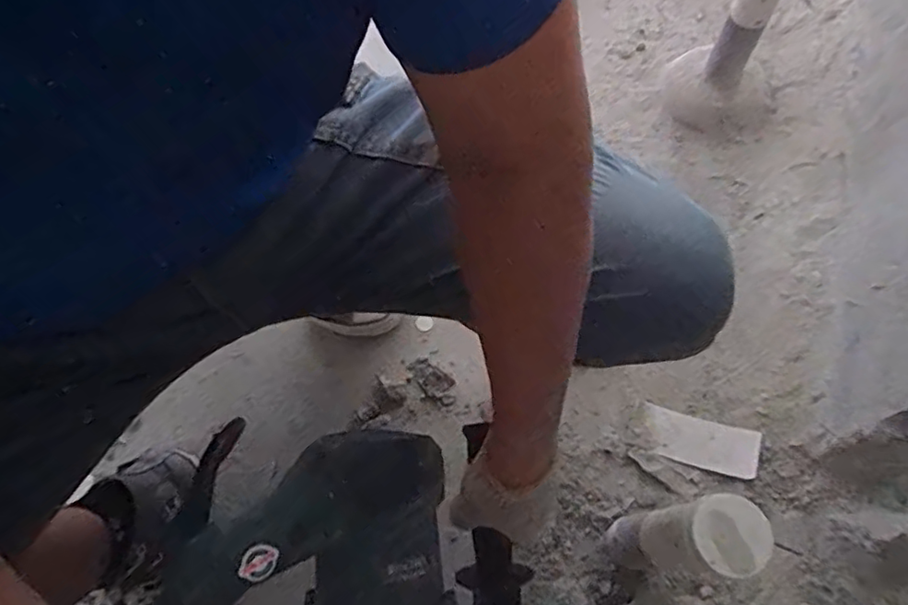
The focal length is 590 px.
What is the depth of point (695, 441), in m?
0.67
